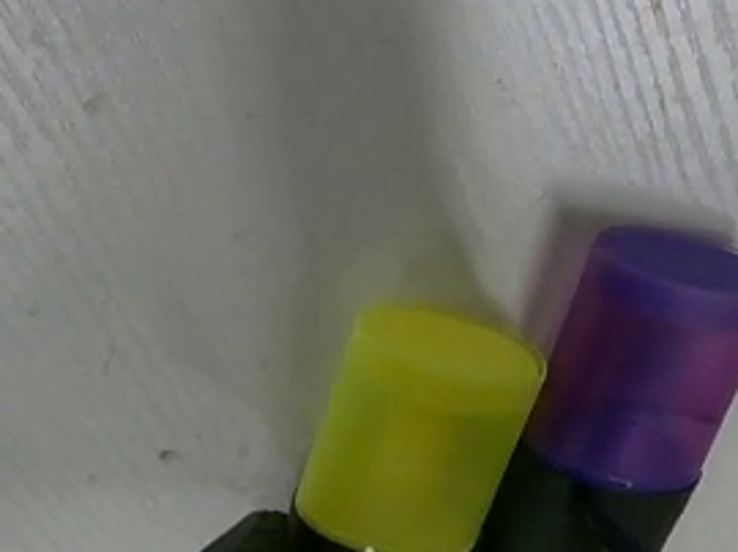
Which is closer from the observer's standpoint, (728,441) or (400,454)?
(400,454)

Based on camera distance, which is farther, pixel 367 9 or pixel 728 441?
pixel 728 441

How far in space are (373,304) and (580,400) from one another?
0.031 m

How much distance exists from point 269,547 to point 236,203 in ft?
0.143

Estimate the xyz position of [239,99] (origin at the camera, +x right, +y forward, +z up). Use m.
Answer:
(-0.015, 0.133, 0.021)

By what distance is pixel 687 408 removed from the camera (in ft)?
0.452

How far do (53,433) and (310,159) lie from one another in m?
0.055

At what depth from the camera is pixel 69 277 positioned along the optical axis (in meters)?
0.144

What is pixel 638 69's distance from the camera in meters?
0.132

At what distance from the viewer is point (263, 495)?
0.534 ft

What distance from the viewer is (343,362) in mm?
151

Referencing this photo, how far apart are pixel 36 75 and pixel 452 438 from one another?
6.6 cm

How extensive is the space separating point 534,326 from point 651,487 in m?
0.027

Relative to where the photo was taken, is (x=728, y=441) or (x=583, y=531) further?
(x=728, y=441)

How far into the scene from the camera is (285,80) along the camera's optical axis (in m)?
0.132

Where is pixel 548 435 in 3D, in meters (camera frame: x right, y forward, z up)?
(0.024, 0.145, -0.022)

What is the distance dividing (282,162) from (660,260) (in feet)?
0.160

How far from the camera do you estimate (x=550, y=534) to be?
0.495 ft

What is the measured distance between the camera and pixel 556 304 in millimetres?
148

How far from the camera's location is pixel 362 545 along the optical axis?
5.70 inches

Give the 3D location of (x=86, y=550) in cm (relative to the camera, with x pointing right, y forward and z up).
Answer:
(-4.3, 16.6, -4.2)
